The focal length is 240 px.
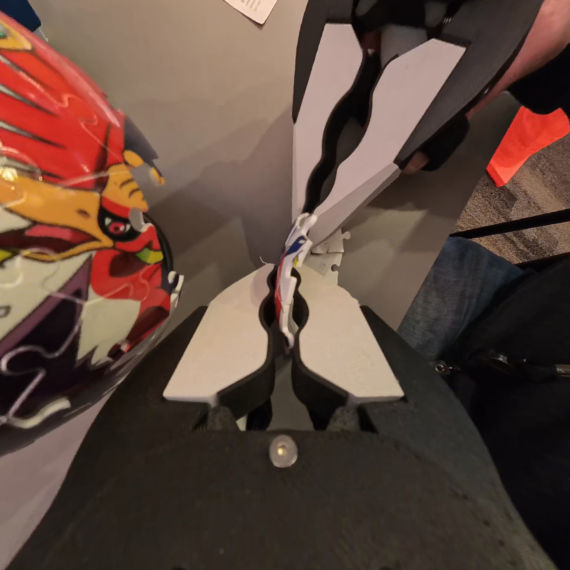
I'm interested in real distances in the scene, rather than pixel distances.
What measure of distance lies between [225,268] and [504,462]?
0.224 meters

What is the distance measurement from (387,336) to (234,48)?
219mm

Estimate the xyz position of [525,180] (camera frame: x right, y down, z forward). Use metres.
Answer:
(1.226, -0.534, 1.221)

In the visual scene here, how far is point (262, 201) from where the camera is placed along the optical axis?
17.3 centimetres

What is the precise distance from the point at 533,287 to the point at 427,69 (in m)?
0.200

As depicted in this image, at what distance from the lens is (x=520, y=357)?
0.172 m

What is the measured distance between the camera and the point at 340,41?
10.8 cm

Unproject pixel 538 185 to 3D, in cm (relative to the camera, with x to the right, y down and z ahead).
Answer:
(131.7, -51.7, 124.4)

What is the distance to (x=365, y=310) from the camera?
92mm

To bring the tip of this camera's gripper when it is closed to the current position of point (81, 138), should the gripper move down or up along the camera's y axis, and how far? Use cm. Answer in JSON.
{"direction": "up", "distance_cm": 2.1}

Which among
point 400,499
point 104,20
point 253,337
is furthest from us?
point 104,20

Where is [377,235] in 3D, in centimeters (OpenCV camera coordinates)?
(7.5, -4.0, 19.4)

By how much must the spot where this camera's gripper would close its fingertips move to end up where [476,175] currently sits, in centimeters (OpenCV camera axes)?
(17.7, -9.1, 7.8)

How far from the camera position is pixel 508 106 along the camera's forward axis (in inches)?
9.15

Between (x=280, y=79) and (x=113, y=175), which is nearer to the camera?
(x=113, y=175)

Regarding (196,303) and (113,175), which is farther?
(196,303)

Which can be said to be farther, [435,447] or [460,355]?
[460,355]

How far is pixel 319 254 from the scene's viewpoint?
175mm

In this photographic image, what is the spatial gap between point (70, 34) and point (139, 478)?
0.239m

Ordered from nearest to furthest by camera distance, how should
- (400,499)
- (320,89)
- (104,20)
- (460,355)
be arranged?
(400,499) → (320,89) → (104,20) → (460,355)

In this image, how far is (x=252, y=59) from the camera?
17.4cm

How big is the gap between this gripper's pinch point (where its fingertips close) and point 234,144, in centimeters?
10.0

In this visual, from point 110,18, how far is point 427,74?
19.6 centimetres

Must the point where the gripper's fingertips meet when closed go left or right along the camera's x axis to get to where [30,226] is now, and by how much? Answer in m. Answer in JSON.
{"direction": "left", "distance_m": 0.046}

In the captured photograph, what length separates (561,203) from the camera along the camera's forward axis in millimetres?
1286

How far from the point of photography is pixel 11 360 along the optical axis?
0.045 m

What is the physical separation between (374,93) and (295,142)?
1.65 inches
